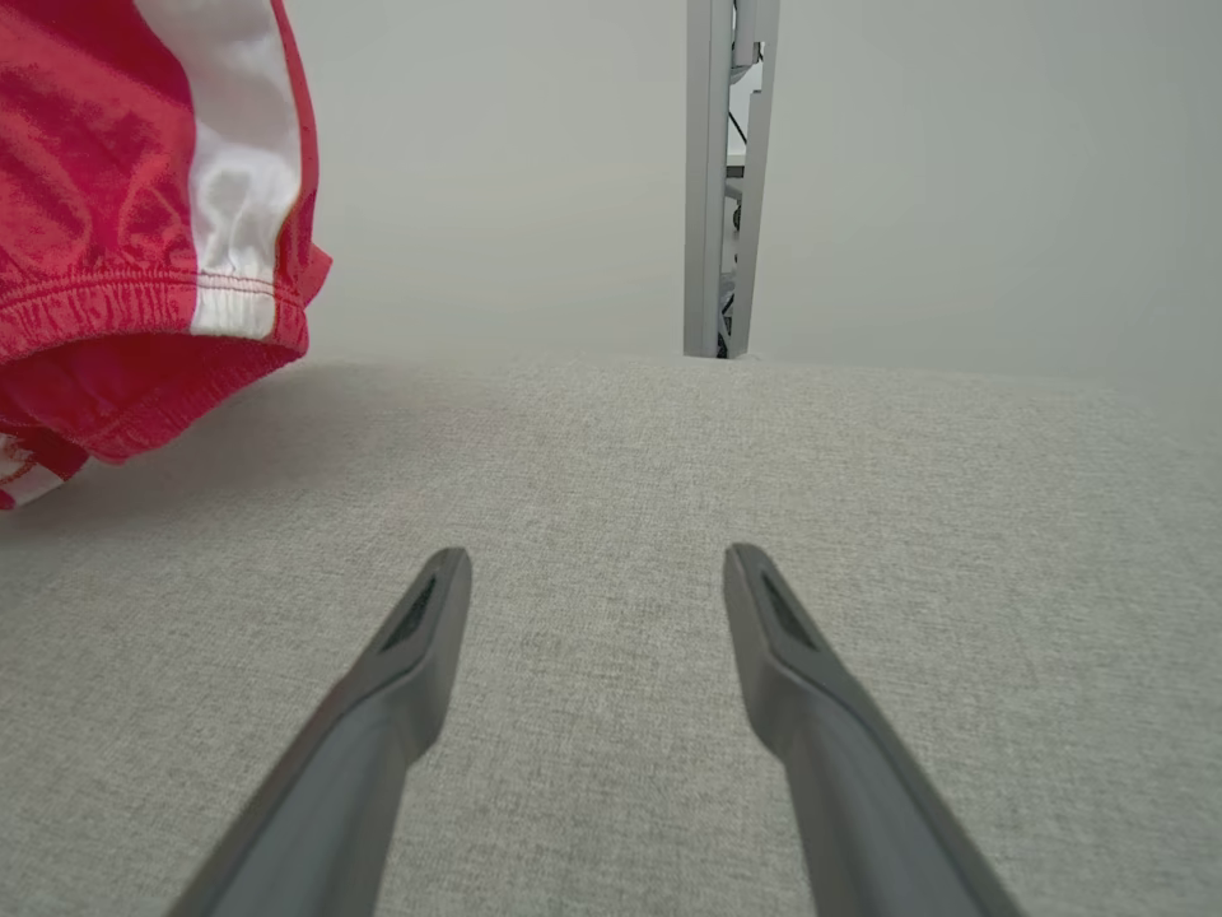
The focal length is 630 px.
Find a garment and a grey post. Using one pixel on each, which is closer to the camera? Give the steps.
Garment: pixel (29, 229), depth ≈ 17.0 cm
Grey post: pixel (710, 180), depth ≈ 55.3 cm
Depths: 17.0 < 55.3
Answer: garment
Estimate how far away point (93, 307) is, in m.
0.17
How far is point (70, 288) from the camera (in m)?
0.17
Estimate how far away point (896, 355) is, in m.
0.60
